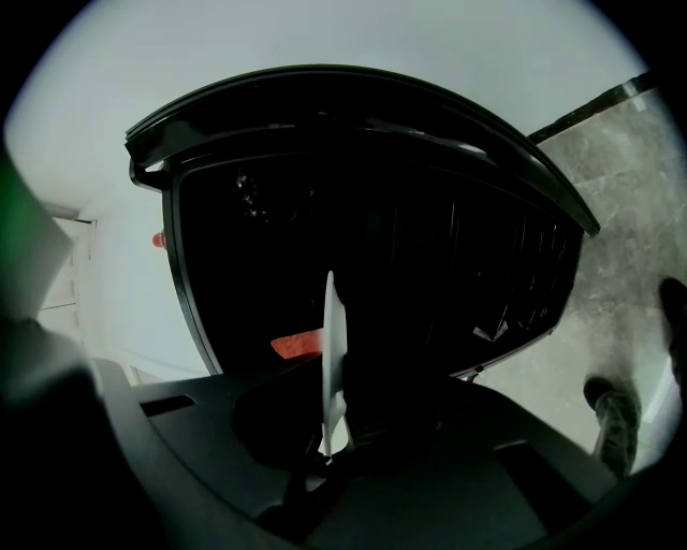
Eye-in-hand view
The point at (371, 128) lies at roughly 4.1 inches from the camera.
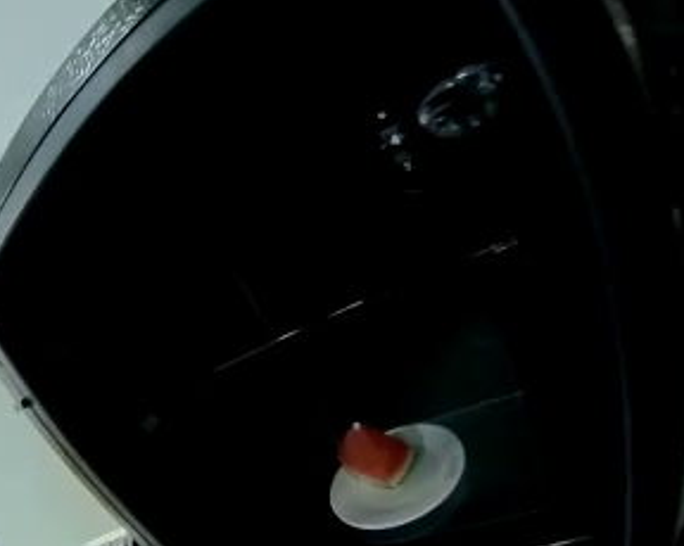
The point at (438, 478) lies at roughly 12.3 inches from the camera.
